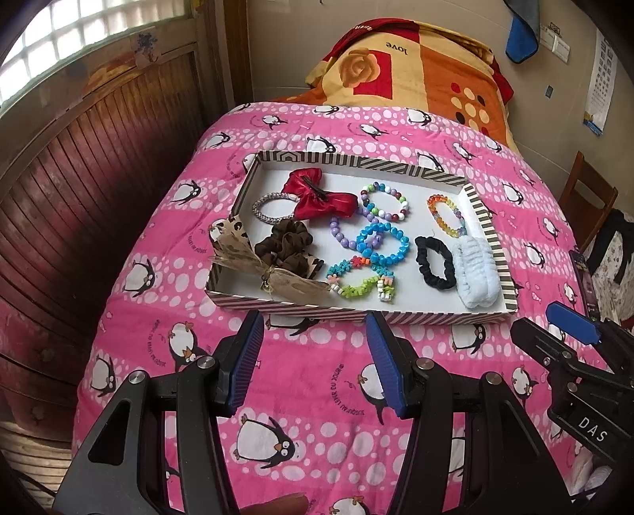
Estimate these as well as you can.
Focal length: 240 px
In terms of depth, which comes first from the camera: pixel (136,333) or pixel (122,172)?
pixel (136,333)

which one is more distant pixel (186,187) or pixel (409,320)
pixel (186,187)

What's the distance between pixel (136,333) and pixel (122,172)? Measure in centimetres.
31.7 cm

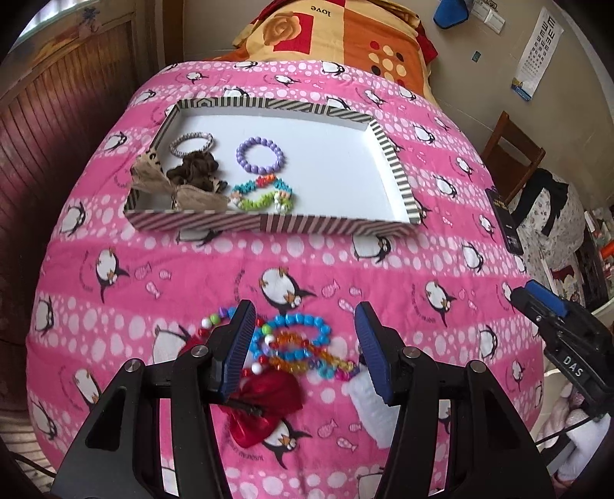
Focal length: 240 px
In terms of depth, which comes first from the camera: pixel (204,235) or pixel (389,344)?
pixel (389,344)

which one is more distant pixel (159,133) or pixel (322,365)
pixel (159,133)

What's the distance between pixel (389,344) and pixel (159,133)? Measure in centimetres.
33.8 cm

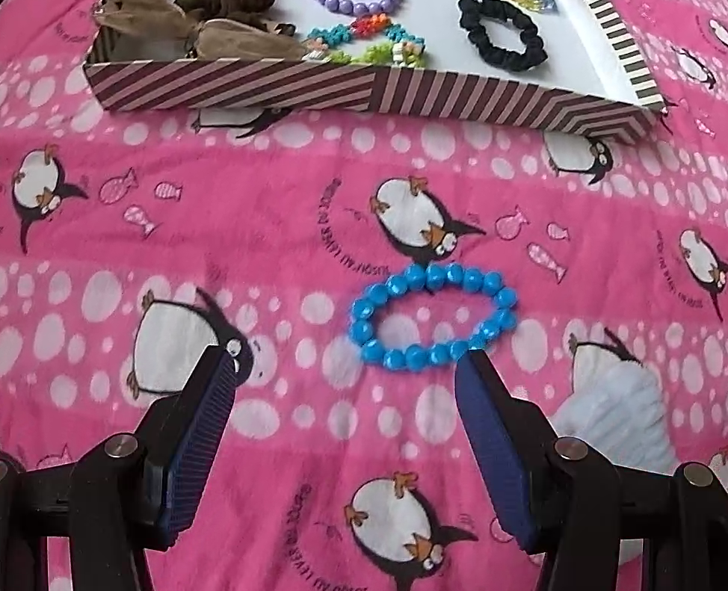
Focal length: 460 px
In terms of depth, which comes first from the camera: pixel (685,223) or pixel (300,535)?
pixel (300,535)

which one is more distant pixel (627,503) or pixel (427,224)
pixel (427,224)

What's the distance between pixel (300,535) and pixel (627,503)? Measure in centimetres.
12.9 cm

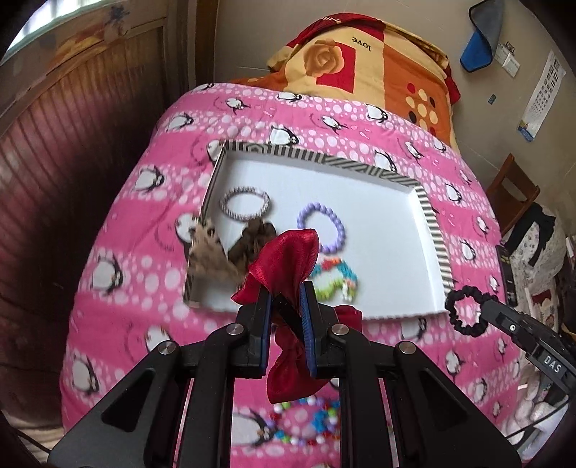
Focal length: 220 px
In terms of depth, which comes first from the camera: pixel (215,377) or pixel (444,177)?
pixel (215,377)

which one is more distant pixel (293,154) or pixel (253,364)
pixel (293,154)

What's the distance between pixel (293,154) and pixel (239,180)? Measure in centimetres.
8.7 cm

